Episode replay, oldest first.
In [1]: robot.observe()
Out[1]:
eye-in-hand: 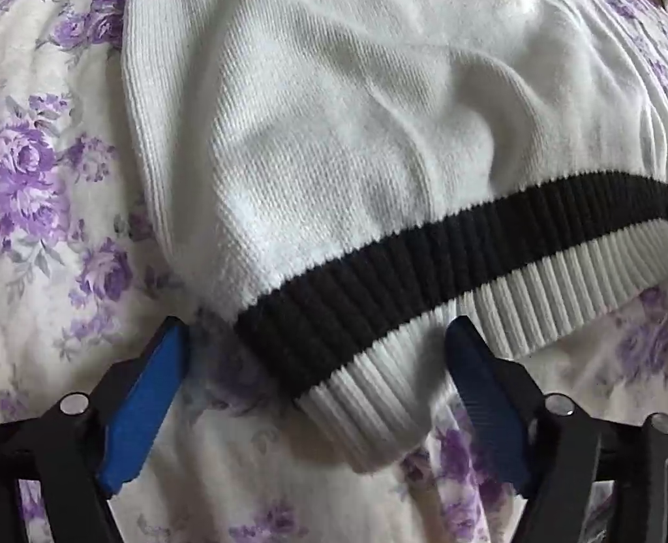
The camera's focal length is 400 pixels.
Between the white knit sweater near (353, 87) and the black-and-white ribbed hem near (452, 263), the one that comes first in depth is the black-and-white ribbed hem.
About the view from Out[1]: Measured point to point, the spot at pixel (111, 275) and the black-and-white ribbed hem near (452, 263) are ninety-nine millimetres apart.
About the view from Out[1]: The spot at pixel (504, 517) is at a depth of ninety-seven millimetres.
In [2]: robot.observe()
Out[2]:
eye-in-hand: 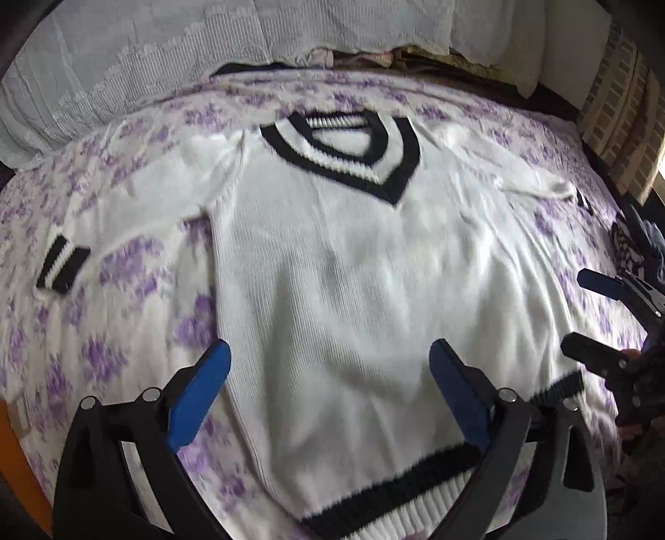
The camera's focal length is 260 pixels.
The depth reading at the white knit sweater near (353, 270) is one hundred ninety-four millimetres.
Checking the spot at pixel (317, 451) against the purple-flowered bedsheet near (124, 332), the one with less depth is the spot at pixel (317, 451).
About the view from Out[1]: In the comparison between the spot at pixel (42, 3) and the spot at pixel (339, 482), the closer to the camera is the spot at pixel (339, 482).
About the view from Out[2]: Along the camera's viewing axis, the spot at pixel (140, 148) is two hundred eighty-one millimetres out.
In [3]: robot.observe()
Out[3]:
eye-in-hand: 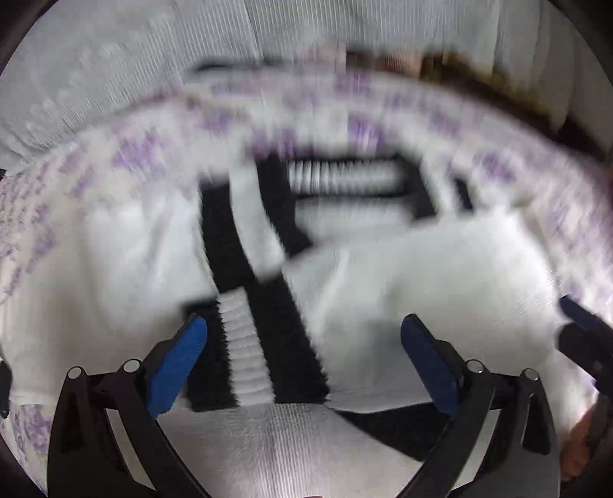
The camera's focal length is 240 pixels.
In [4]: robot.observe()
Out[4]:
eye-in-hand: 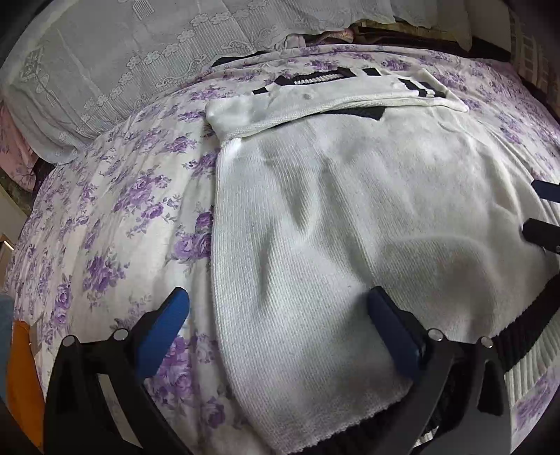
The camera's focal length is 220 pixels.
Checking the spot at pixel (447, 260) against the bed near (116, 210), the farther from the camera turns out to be the bed near (116, 210).
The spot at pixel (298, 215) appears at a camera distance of one hundred thirty-seven millimetres.
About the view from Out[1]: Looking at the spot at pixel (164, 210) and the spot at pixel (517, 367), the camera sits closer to the spot at pixel (517, 367).
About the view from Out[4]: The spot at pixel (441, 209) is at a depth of one hundred twelve millimetres.
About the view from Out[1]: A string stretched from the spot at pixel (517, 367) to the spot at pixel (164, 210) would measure one hundred three millimetres.
